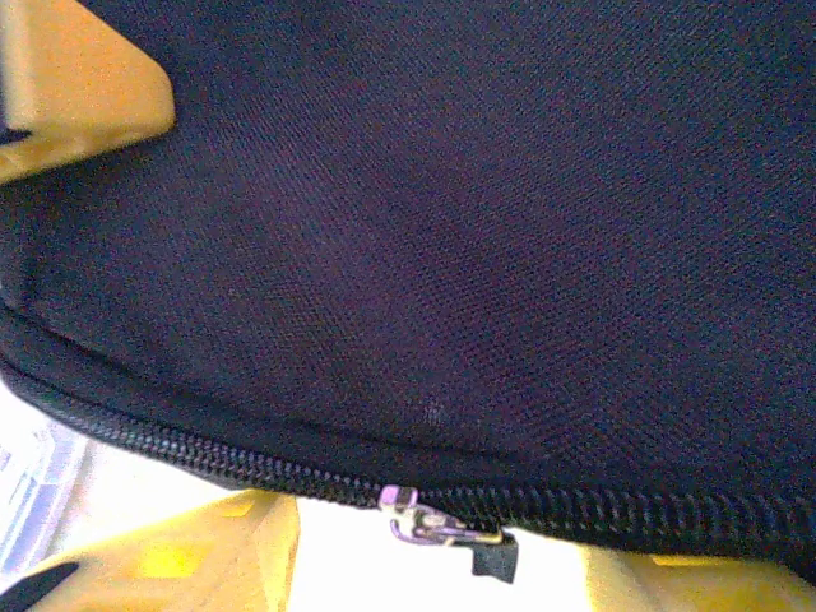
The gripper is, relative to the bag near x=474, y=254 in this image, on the left.
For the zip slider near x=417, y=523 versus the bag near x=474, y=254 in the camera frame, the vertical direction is down.
